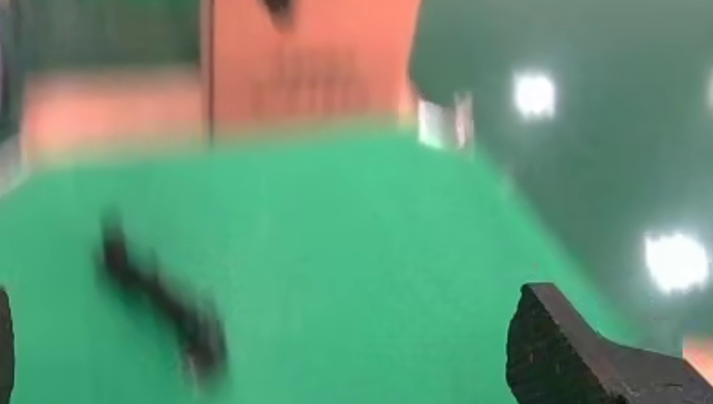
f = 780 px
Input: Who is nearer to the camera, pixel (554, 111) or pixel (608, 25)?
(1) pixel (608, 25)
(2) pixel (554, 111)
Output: 2
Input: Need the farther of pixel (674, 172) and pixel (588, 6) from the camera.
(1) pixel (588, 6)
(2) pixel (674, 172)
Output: 1
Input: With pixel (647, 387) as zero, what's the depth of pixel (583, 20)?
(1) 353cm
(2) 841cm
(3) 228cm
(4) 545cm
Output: 3
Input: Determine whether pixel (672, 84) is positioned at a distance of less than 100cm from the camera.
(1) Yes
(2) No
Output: 2
